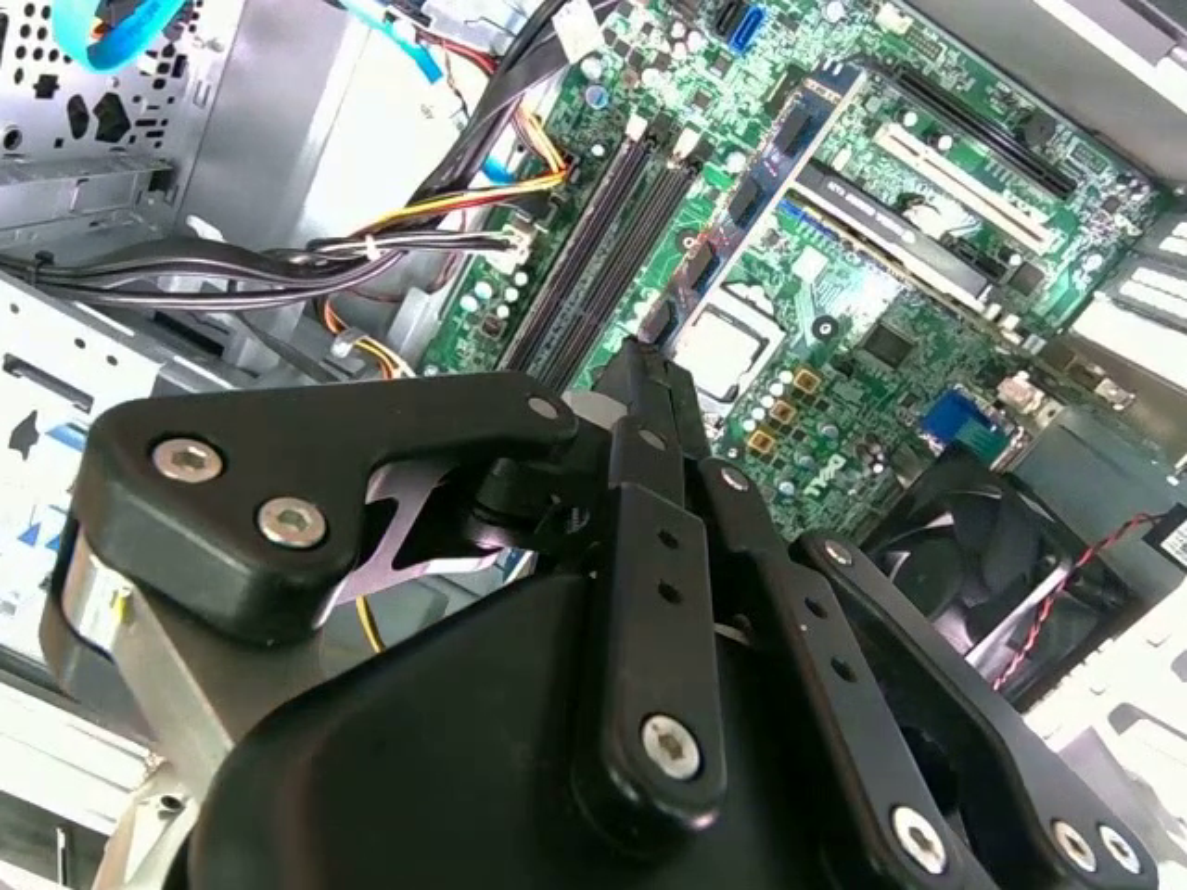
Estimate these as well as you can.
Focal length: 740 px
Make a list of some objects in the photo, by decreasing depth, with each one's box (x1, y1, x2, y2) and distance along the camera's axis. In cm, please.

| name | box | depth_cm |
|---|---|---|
| black cable bundle | [0, 0, 568, 312] | 28.9 |
| black cooling fan | [864, 445, 1126, 688] | 26.5 |
| green motherboard | [421, 0, 1167, 536] | 25.3 |

